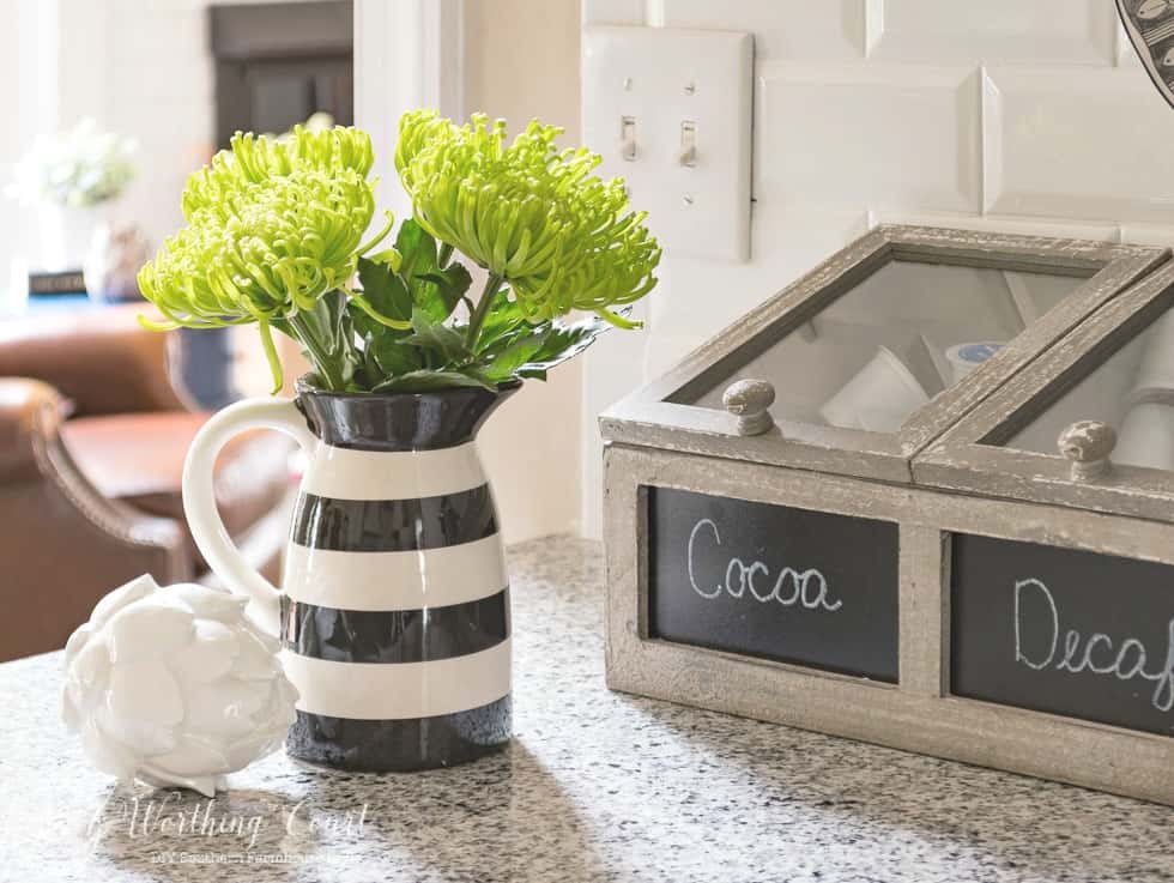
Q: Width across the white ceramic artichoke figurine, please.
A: about 0.096 m
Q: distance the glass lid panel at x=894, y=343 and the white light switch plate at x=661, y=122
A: about 0.246 m
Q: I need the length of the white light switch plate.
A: about 0.128 m
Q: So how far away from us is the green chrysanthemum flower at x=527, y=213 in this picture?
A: about 1.068 m
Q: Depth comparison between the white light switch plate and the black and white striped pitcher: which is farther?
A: the white light switch plate
